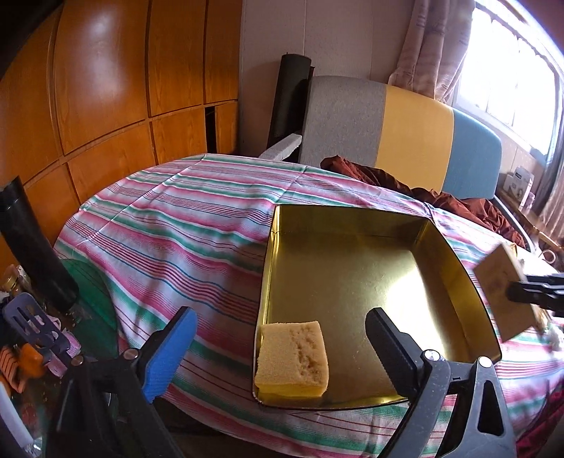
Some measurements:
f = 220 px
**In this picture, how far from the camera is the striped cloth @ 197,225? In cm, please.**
About 36.5 cm.

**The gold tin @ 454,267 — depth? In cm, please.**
About 24.4 cm.

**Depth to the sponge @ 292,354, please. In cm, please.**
About 16.9 cm.

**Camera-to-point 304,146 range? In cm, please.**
About 99.4 cm.

